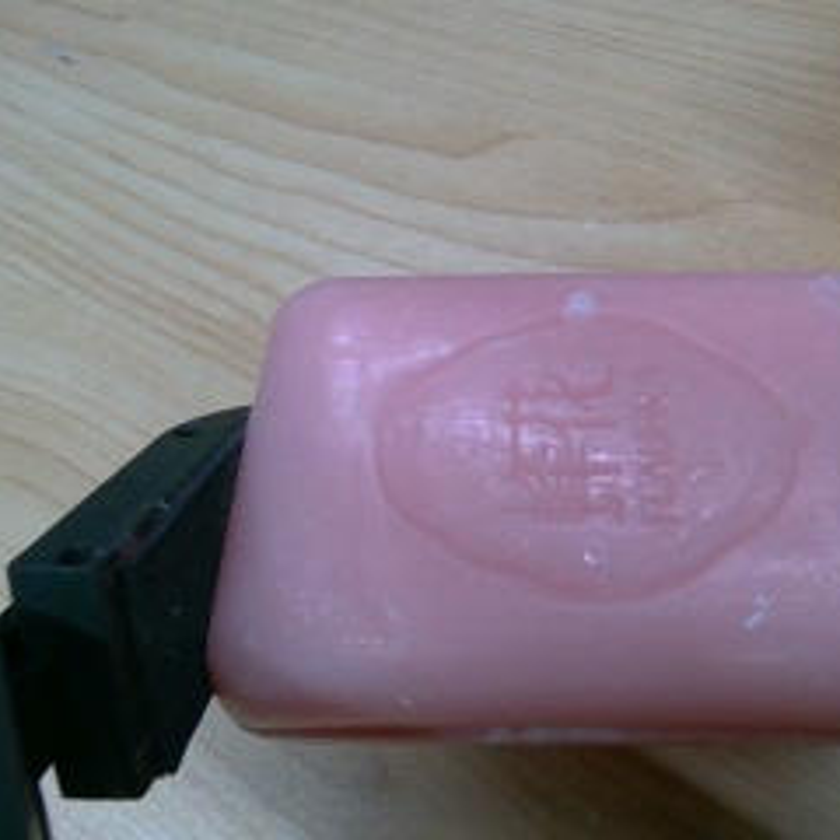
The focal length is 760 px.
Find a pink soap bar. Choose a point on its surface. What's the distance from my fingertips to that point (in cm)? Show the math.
Where the fingertips would meet: pixel (573, 464), depth ≈ 11.2 cm
Pink soap bar: pixel (593, 526), depth ≈ 7.3 cm
Forward = object depth - fingertip depth = 7.3 - 11.2 = -3.9 cm
Right of the fingertips ≈ -0.1 cm
Down from the fingertips ≈ 0.4 cm
Straight-line distance = √(forward² + right² + down²) = √((-3.9)² + (-0.1)² + 0.4²) = 3.9 cm
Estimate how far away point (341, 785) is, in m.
0.11
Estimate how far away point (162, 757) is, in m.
0.07
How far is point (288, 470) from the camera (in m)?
0.08
